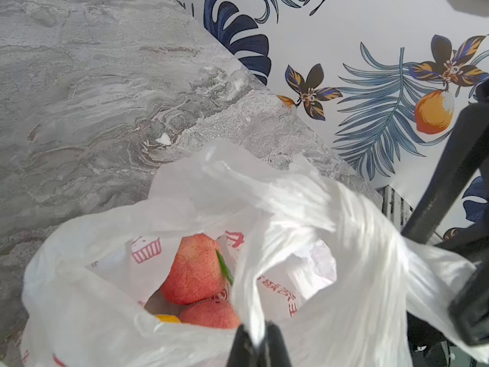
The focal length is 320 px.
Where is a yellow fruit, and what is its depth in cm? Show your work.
Position in the image: (434, 112)
Endpoints: (434, 91), (434, 134)
Apparent span = 134 - 91 = 43 px
True span ~ 8.1 cm
Distance from the camera = focal length * true span / apparent span = 320 * 8.1 / 43 = 60.3 cm
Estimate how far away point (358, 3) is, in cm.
57.3
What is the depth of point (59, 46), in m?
0.413
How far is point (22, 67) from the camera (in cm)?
36.7
